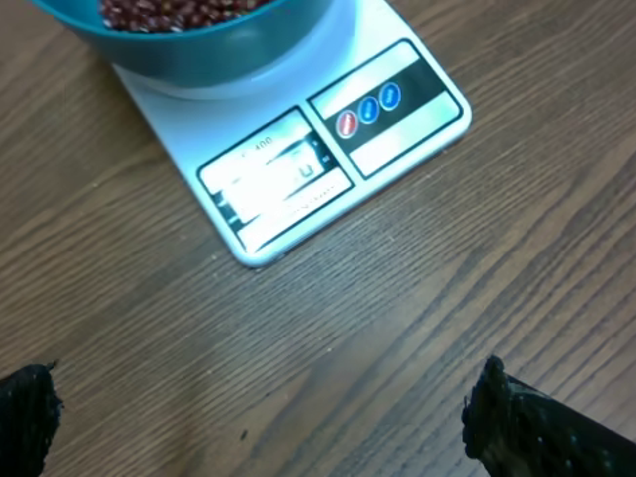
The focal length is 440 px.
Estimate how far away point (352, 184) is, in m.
0.23
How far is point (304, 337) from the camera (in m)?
0.23
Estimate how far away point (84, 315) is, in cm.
24.6
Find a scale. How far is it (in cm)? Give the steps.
Location: (291, 140)
Edge pixels: (182, 173), (407, 26)
Apparent size = √((407 − 182)² + (173 − 26)²) = 269 px
True size ≈ 15.2 cm
Depth = focal length × true size / apparent size = 440 × 15.2 / 269 = 24.9 cm
